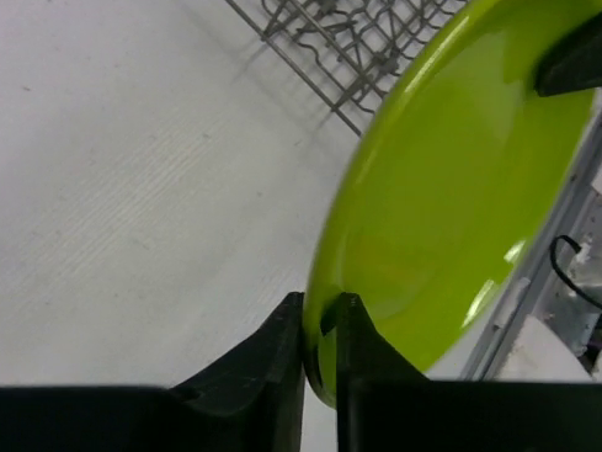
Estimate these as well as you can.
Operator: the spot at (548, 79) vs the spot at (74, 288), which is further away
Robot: the spot at (74, 288)
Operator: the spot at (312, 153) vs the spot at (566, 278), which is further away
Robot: the spot at (566, 278)
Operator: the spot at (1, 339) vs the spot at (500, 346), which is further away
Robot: the spot at (500, 346)
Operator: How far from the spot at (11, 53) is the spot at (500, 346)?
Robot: around 19.8 in
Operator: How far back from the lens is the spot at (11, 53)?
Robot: around 14.2 in
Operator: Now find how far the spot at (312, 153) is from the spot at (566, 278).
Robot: around 13.1 in
